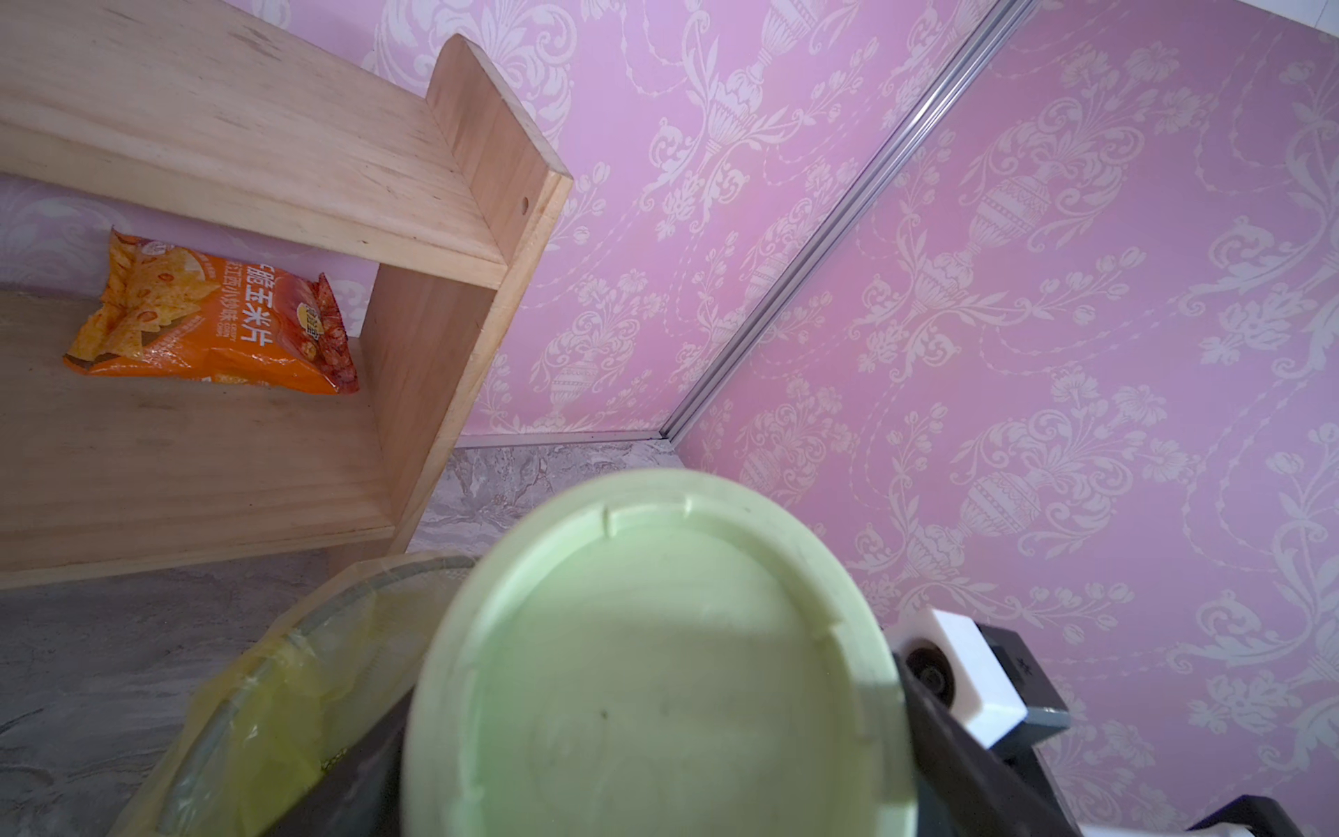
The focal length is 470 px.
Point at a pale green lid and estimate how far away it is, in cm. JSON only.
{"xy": [657, 681], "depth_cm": 8.0}
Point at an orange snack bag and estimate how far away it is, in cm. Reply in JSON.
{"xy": [197, 315], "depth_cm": 31.5}
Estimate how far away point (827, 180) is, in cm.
75.3
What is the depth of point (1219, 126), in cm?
54.0
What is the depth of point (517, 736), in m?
0.074
